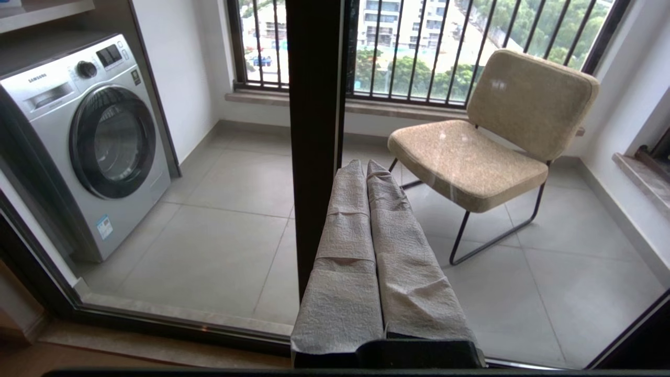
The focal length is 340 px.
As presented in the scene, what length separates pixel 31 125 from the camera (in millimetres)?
1062

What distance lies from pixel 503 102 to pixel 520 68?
6.38 inches

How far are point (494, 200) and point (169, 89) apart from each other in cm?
162.9

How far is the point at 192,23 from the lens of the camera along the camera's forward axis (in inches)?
74.01

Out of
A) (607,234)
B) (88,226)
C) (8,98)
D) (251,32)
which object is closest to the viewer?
(8,98)

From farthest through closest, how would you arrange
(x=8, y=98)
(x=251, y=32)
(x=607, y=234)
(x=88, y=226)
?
(x=251, y=32) > (x=607, y=234) > (x=88, y=226) > (x=8, y=98)

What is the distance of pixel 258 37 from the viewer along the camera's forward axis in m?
2.074

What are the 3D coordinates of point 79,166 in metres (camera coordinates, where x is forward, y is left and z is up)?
(1.226, 0.935, 0.118)

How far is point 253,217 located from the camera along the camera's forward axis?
67.86 inches

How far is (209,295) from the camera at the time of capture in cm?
139.5

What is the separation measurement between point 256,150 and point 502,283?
4.947ft

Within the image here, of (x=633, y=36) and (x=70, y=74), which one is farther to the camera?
(x=633, y=36)

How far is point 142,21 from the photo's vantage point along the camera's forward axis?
4.928 feet

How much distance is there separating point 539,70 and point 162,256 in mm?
1853

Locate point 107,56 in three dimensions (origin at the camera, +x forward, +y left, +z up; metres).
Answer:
(1.315, 0.896, 0.555)

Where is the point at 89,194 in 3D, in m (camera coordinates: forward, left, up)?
(1.295, 0.948, 0.016)

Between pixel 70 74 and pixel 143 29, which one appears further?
pixel 143 29

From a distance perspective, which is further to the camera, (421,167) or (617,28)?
(617,28)

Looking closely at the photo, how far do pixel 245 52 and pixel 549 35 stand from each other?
5.792 ft

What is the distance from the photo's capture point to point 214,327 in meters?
1.194

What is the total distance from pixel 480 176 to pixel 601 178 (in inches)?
41.06

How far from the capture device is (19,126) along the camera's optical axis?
105.3 cm

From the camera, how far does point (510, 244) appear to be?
1637 millimetres
